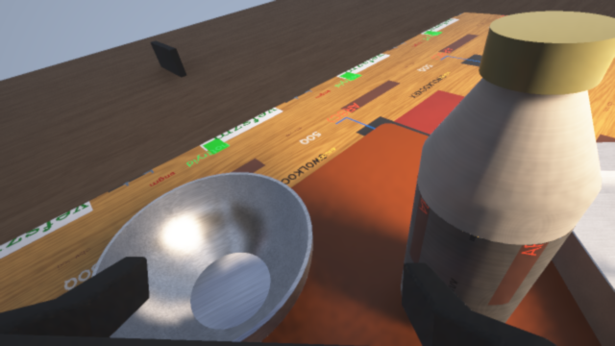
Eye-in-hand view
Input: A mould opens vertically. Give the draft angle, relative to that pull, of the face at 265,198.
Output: 22 degrees
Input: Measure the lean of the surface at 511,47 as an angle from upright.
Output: 0 degrees
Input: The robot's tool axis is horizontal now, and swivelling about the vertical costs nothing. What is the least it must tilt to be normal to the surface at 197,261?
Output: 53 degrees
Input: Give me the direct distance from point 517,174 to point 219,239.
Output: 19 centimeters
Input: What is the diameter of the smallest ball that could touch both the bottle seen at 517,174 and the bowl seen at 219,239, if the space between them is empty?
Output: 5 centimeters
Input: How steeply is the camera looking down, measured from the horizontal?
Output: 40 degrees
